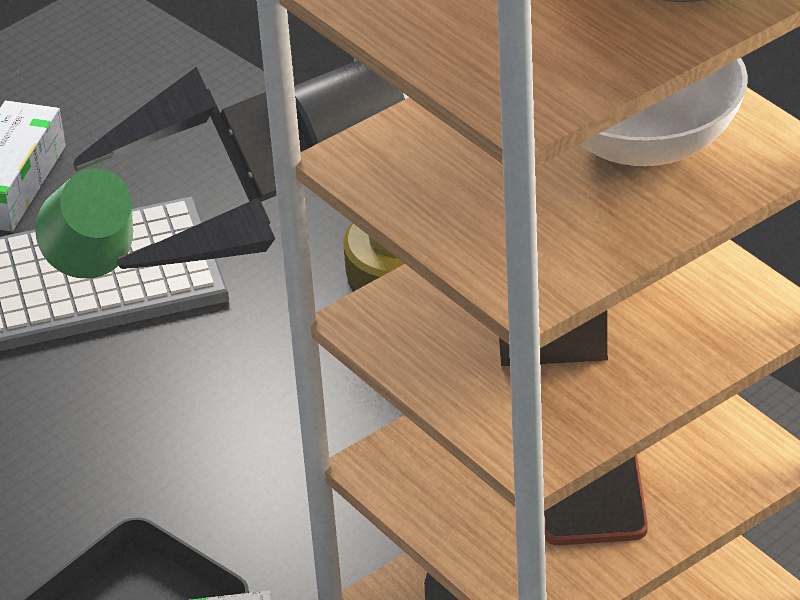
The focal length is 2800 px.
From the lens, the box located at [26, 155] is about 2.4 metres away.
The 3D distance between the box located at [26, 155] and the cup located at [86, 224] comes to 0.4 metres.
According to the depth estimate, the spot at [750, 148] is 1.7 metres from the camera.
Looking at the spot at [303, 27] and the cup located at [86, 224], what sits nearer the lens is the cup located at [86, 224].
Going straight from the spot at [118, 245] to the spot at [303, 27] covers 2.0 metres.
